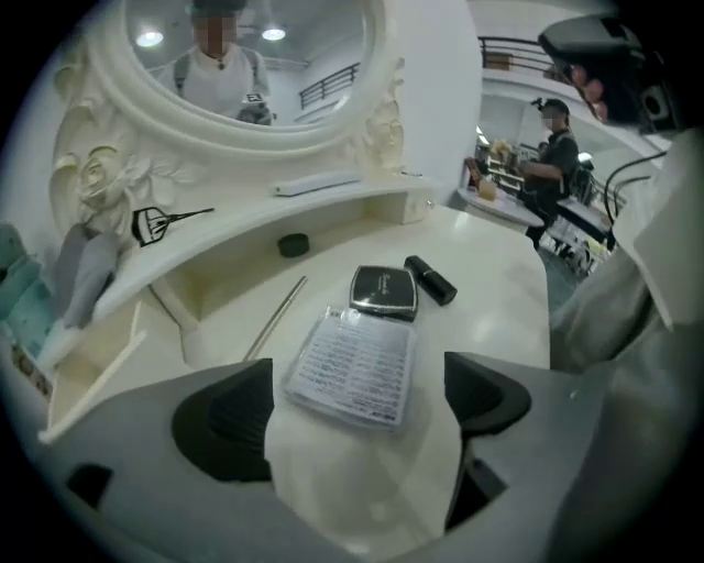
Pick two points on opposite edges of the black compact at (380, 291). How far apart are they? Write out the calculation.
True size ≈ 6.6 cm
Opposite edges: (350, 288), (417, 296)
Size in the image = √((417 − 350)² + (296 − 288)²) = 67 px
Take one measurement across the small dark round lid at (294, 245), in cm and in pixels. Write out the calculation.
True size ≈ 4.9 cm
Opposite edges: (277, 245), (309, 245)
Size in the image = 309 − 277 = 32 px
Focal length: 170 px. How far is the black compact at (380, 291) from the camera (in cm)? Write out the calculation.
Distance = focal length × true size ÷ size in the image = 170 × 6.6 ÷ 67 = 16.7 cm
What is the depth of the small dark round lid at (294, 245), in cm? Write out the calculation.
Distance = focal length × true size ÷ size in the image = 170 × 4.9 ÷ 32 = 26.0 cm
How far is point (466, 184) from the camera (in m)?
1.029
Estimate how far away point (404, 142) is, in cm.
37.0
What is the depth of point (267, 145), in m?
0.176
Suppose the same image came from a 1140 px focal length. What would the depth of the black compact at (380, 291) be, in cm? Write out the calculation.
Distance = focal length × true size ÷ size in the image = 1140 × 6.6 ÷ 67 = 112.3 cm
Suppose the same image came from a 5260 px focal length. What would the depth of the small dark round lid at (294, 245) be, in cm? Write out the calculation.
Distance = focal length × true size ÷ size in the image = 5260 × 4.9 ÷ 32 = 805.4 cm
